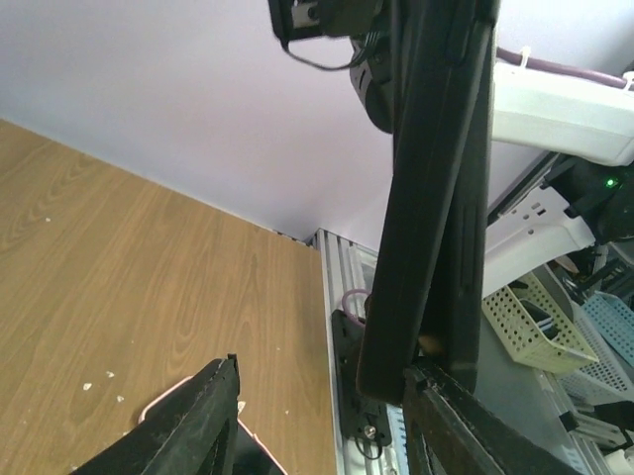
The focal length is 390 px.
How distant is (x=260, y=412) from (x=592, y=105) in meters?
0.423

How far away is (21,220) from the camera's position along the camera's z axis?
446 mm

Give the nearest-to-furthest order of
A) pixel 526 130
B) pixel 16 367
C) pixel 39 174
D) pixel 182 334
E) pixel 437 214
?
1. pixel 437 214
2. pixel 526 130
3. pixel 16 367
4. pixel 182 334
5. pixel 39 174

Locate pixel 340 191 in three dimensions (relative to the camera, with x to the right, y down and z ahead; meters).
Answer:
(0.045, -0.091, 0.709)

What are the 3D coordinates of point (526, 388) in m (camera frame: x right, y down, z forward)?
(0.408, 0.284, 0.744)

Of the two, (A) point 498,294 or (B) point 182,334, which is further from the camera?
(A) point 498,294

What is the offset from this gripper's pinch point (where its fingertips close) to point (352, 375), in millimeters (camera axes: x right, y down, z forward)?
(49, 147, 428)

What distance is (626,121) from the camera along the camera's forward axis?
0.299 meters

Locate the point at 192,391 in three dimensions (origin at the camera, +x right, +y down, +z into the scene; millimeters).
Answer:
(-24, 29, 74)

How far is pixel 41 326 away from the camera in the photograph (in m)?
0.375

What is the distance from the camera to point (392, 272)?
93 millimetres

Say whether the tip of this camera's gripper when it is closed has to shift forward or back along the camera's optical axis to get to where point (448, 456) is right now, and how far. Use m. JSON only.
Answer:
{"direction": "back", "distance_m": 0.029}

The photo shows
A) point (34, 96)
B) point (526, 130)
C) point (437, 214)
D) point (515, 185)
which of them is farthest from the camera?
point (515, 185)

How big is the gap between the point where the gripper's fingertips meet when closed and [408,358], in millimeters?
23

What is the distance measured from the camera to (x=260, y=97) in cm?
59.3

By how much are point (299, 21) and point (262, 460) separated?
0.379 m

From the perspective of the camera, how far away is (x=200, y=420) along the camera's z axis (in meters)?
0.072

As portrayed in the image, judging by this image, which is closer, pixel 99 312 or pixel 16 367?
pixel 16 367

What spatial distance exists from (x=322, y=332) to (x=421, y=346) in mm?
481

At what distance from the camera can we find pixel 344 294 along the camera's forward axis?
2.176 feet

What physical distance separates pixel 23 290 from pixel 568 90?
52.2cm

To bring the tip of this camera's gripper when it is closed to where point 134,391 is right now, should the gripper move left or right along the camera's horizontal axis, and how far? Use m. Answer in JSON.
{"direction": "left", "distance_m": 0.178}

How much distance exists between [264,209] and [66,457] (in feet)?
1.561

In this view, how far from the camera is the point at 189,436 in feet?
0.218

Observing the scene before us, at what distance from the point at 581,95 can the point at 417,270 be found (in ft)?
0.948

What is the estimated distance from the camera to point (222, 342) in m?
0.469

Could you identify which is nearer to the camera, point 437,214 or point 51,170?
point 437,214
